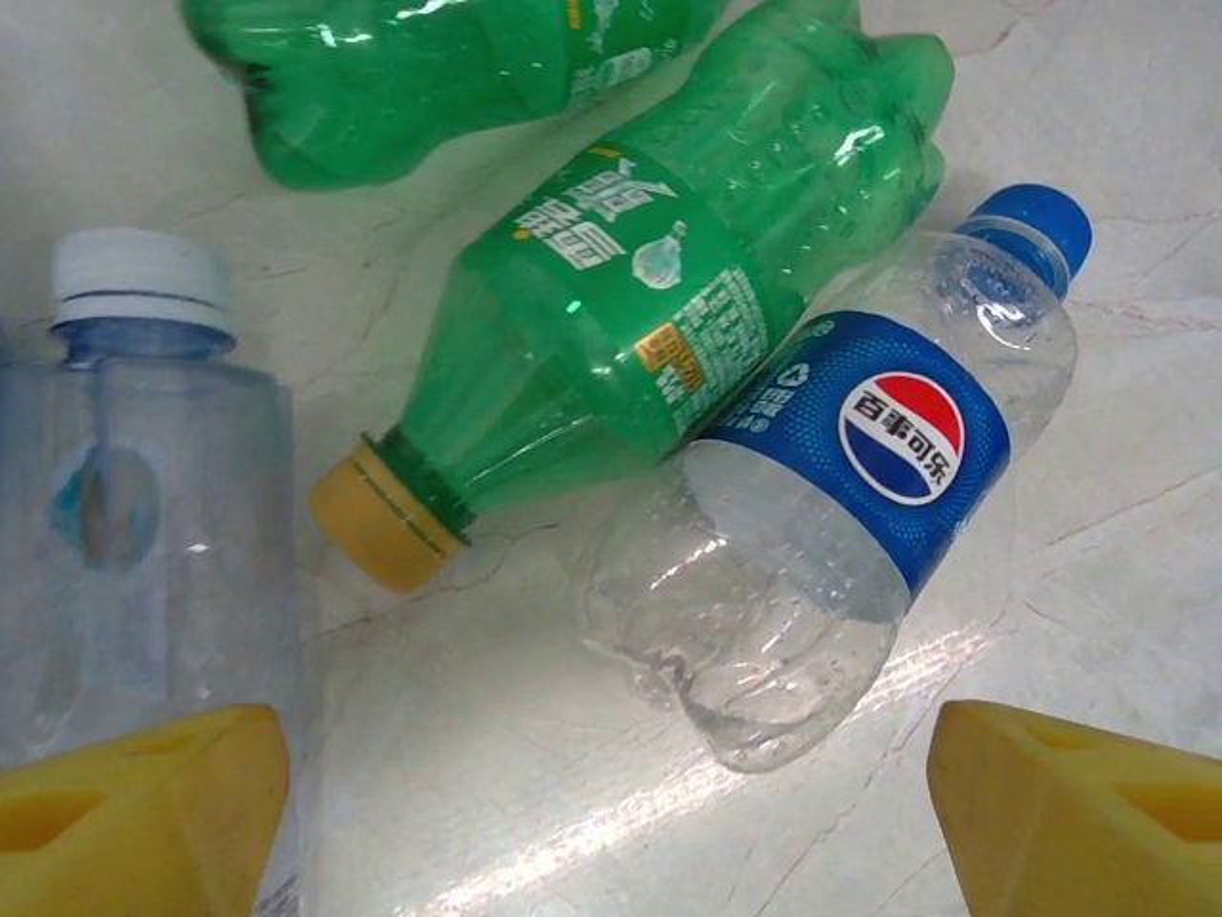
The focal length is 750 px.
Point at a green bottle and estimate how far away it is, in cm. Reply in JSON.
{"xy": [604, 316], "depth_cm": 13.5}
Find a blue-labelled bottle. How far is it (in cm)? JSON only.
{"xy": [757, 577], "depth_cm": 13.5}
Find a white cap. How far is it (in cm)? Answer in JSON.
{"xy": [111, 272], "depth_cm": 14.1}
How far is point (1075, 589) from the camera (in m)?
0.208
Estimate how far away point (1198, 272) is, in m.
0.223
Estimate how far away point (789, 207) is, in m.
0.147
